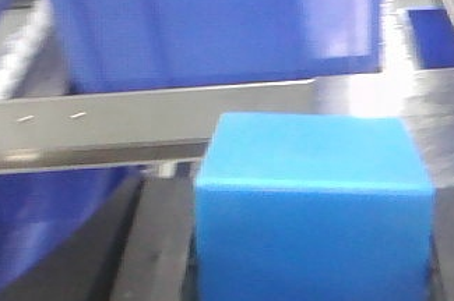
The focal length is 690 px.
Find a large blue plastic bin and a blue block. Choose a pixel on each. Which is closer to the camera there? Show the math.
Large blue plastic bin: at (243, 13), depth ≈ 65.5 cm
Blue block: at (315, 204), depth ≈ 9.7 cm
Comparison: 9.7 < 65.5
Closer: blue block
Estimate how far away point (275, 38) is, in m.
0.672
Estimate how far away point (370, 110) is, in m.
0.604
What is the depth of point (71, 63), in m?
0.683
